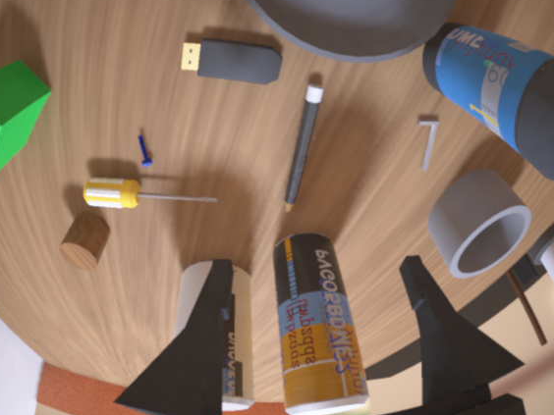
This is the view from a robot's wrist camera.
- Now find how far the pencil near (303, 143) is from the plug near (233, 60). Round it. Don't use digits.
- Six centimetres.
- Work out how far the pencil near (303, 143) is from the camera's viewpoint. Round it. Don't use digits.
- Sixteen centimetres.
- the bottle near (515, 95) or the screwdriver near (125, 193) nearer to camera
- The bottle.
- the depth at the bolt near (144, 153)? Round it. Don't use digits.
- Fifteen centimetres.
